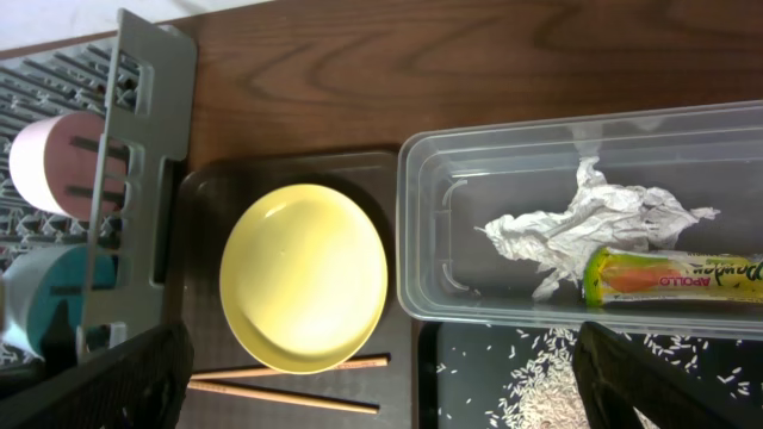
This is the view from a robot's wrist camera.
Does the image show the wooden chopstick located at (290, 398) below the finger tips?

Yes.

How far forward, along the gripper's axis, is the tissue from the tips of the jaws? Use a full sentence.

For the fingertips to be even with the tissue, the arm must advance 19.7 centimeters.

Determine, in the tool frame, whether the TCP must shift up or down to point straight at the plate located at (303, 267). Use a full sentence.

For pointing at the plate located at (303, 267), the required vertical shift in the gripper frame is down.

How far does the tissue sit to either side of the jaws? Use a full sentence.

The off-center distance of the tissue from the gripper centerline is 19.0 centimeters right.

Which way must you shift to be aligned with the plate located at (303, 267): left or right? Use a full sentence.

The lateral correction needed for the plate located at (303, 267) is to the left.

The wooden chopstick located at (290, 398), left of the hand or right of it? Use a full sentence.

To bring the tool in line with the wooden chopstick located at (290, 398), nudge it left.

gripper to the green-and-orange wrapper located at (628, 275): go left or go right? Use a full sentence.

Horizontally, the green-and-orange wrapper is offset from the gripper to the right.

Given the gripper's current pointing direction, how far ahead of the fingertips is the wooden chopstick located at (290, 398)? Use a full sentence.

The along-axis distance from the fingertips to the wooden chopstick located at (290, 398) works out to 20.2 centimeters.

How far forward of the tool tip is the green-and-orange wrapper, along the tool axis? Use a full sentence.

Looking down the gripper's axis, the fingertips are behind the green-and-orange wrapper by 17.1 centimeters.

